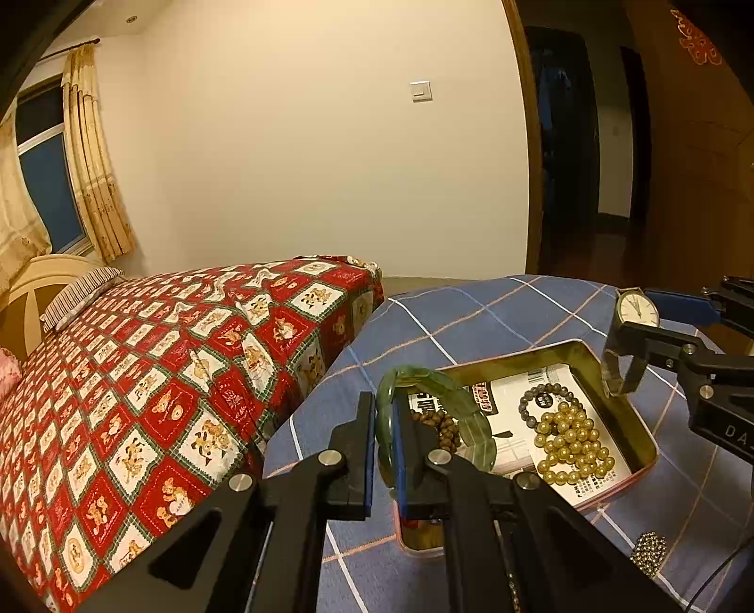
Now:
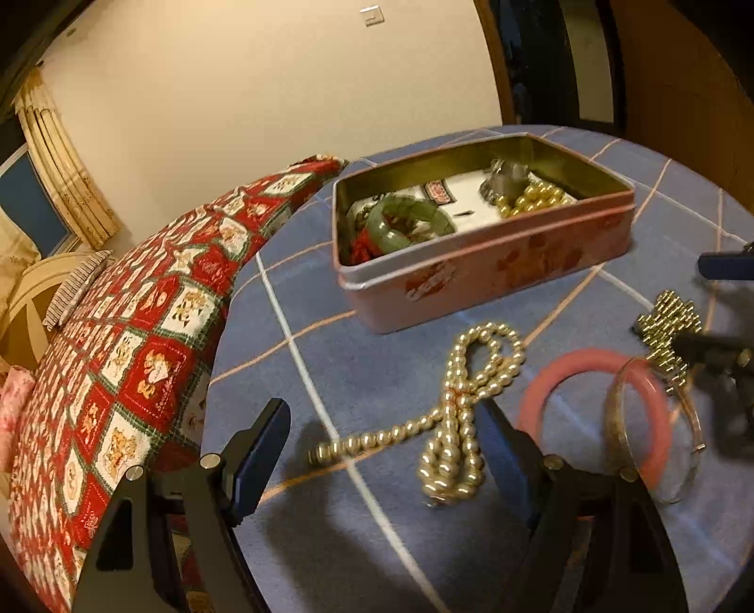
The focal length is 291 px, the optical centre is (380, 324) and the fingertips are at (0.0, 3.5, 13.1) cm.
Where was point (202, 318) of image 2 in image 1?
[226, 462]
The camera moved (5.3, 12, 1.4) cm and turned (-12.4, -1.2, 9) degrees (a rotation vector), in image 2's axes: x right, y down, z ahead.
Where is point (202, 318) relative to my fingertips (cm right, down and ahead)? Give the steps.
Match in image 1: (226, 462)
Lens distortion: too large to triangulate
Depth by eye ~ 27.2 cm
Right of the camera ~ -19.2 cm
Down from the camera ~ -0.6 cm
From the fingertips = (right, down, depth) - fingertips = (-19.2, -0.6, 27.2) - (0.0, 3.5, 13.1) = (-19.2, -4.1, 14.1) cm
If I closed now, would that point be between the fingertips? no
